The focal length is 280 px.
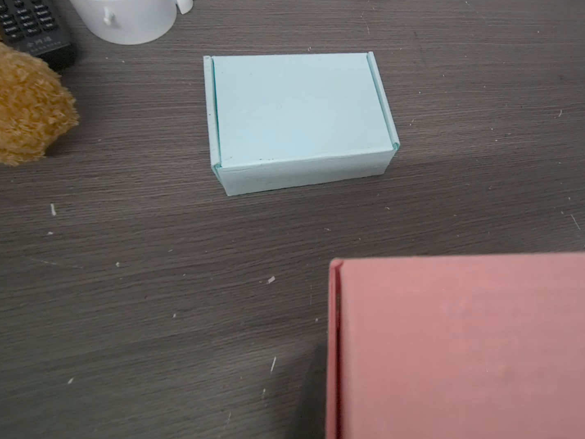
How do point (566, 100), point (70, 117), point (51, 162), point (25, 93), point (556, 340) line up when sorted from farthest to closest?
point (566, 100)
point (51, 162)
point (70, 117)
point (25, 93)
point (556, 340)

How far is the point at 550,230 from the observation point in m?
0.242

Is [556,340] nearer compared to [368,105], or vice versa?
[556,340]

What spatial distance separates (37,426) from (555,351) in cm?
28.1

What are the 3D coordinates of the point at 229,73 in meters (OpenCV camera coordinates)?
(-0.052, -0.116, 0.240)

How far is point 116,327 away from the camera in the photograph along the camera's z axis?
22.4 cm

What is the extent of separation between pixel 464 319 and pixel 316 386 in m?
0.041

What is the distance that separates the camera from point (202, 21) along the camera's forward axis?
0.313m

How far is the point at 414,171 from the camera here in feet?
0.855

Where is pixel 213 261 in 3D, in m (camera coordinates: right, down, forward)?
(-0.061, 0.031, 0.237)

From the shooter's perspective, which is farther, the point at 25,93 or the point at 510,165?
the point at 510,165

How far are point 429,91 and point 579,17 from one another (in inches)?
12.56

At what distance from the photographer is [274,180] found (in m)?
0.241

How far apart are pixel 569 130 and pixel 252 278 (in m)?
0.394

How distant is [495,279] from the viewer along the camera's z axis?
0.061 meters

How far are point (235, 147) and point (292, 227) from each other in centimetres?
7.7

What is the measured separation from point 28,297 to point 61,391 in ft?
0.217

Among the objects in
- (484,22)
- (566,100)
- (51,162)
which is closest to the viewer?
(51,162)

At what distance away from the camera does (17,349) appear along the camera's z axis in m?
0.222

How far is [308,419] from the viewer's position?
0.214ft

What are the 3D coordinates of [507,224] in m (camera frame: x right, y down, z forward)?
(0.214, 0.005, 0.244)

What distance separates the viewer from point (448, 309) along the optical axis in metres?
0.060

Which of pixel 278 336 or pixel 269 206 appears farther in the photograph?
pixel 269 206
